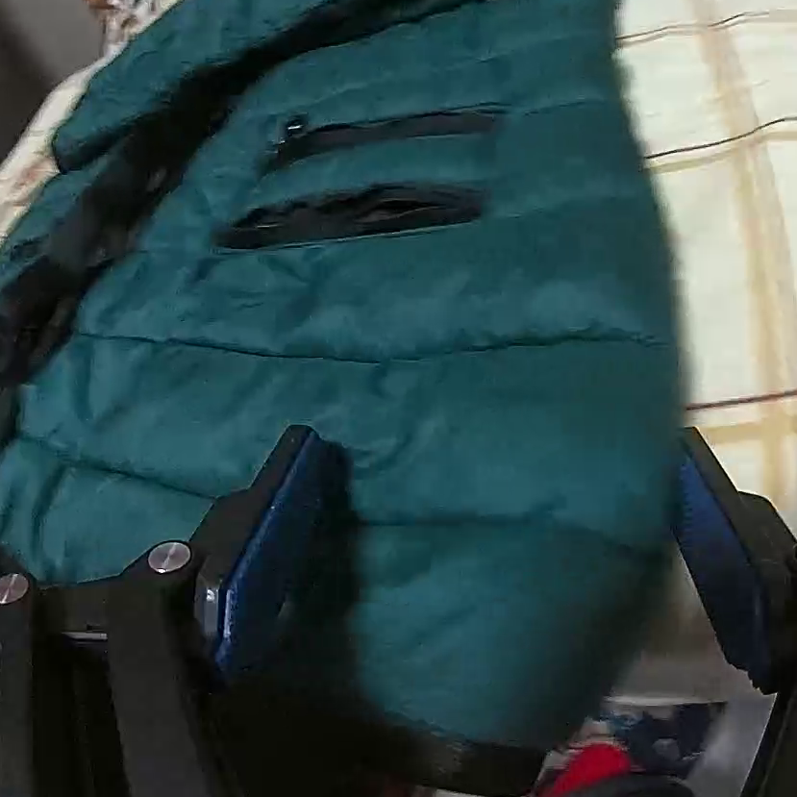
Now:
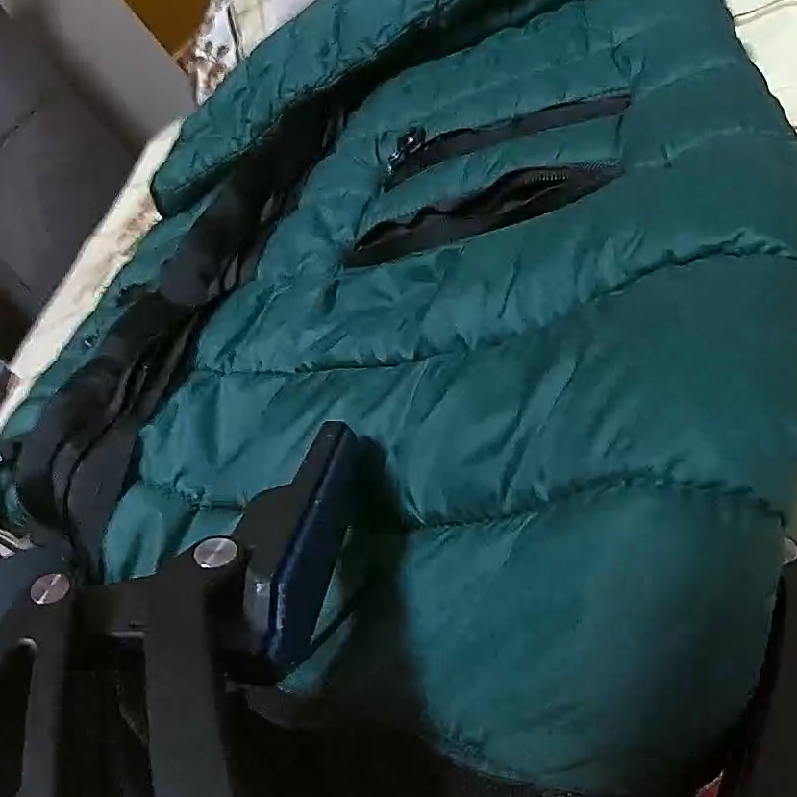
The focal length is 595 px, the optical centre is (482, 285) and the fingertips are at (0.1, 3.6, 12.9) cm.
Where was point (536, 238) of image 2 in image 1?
[404, 256]
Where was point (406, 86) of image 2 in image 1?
[299, 69]
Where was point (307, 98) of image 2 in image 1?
[205, 72]
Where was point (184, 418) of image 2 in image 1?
[61, 378]
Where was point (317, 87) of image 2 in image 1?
[217, 61]
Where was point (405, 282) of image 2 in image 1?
[274, 274]
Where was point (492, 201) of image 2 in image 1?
[363, 206]
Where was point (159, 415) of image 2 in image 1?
[39, 374]
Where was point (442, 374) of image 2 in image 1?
[310, 377]
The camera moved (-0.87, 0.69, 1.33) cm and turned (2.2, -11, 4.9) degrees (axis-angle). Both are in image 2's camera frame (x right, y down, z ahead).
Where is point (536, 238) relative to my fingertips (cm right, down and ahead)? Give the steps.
Match in image 1: (404, 256)
Lens distortion: too large to triangulate
Depth by eye: about 14.0 cm
Right of the camera = (x - centre x) * depth / focal length = (536 - 482) * 14.0 / 595 = 1.3 cm
Down from the camera = (y - centre y) * depth / focal length = (238 - 285) * 14.0 / 595 = -1.1 cm
Offset = (right, down, depth) - fingertips = (1.3, -1.1, 14.0) - (0.1, 3.6, 12.9) = (1.2, -4.7, 1.1) cm
Between the fingers? no
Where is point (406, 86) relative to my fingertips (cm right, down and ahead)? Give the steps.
Match in image 1: (299, 69)
Lens distortion: too large to triangulate
Depth by eye: about 28.7 cm
Right of the camera: about -3.9 cm
Down from the camera: about -10.1 cm
Offset = (right, down, depth) - fingertips = (-3.9, -10.1, 28.7) - (0.1, 3.6, 12.9) = (-4.0, -13.7, 15.8) cm
Between the fingers? no
